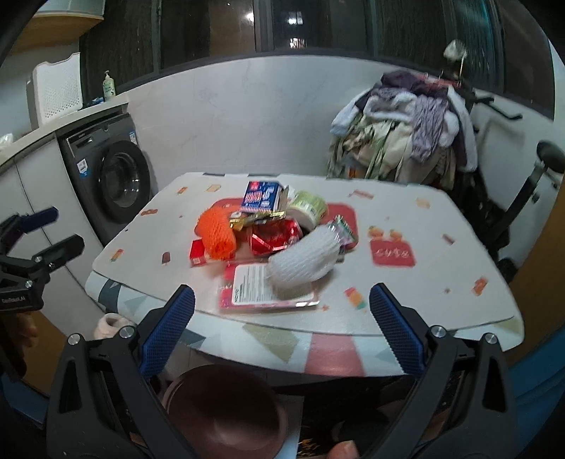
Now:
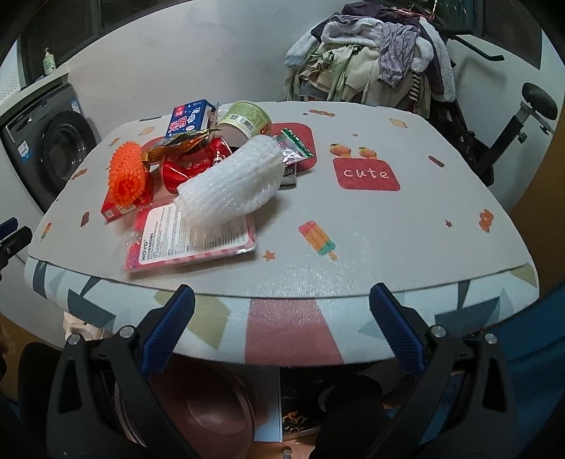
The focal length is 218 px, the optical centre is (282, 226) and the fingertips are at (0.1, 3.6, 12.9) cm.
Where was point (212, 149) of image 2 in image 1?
[287, 228]
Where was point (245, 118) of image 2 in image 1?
[311, 206]
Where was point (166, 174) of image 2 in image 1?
[254, 243]
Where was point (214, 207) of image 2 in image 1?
[296, 275]
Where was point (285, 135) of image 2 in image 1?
[339, 222]
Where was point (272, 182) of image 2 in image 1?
[331, 261]
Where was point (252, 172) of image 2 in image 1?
[320, 255]
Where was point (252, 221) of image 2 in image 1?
[316, 285]
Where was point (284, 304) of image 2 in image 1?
[332, 337]
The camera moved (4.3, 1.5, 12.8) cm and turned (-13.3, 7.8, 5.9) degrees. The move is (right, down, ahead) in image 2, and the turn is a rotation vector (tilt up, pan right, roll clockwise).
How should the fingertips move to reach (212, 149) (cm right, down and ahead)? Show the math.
In image 1: (287, 228)
Lens distortion: too large to triangulate
Estimated depth ≈ 26.1 cm
Right of the camera ≈ -9.1 cm
Down from the camera ≈ -9.9 cm
Offset = (right, down, depth) - fingertips = (-9.1, -9.9, 26.1) - (0.1, 3.6, 12.9) = (-9.2, -13.5, 13.2) cm
Between the fingers? no
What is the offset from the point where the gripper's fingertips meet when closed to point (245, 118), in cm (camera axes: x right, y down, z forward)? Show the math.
In image 1: (311, 206)
Lens distortion: too large to triangulate
Estimated depth ≈ 28.6 cm
Right of the camera ≈ -5.4 cm
Down from the camera ≈ -15.7 cm
Offset = (right, down, depth) - fingertips = (-5.4, -15.7, 28.6) - (0.1, 3.6, 12.9) = (-5.5, -19.3, 15.7) cm
Between the fingers? no
